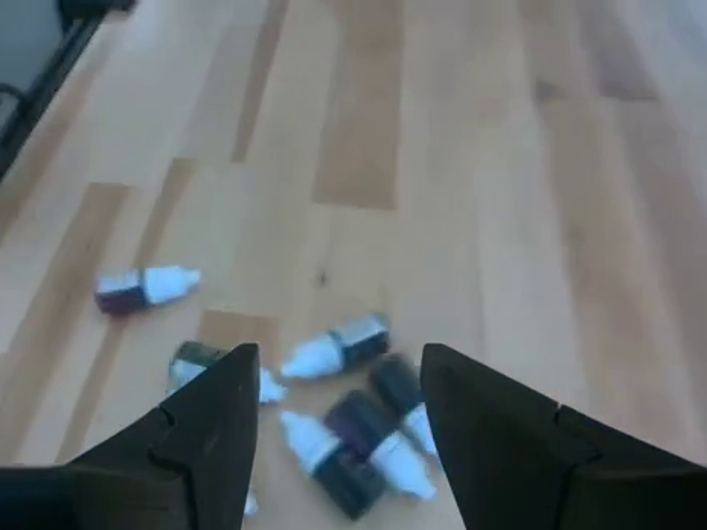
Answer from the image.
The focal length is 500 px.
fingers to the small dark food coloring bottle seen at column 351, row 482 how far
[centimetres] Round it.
I'd put it at 9 centimetres.

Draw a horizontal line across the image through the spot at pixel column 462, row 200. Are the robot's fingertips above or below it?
The robot's fingertips appear below the spot at pixel column 462, row 200 in the image.

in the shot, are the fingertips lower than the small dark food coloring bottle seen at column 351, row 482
No.

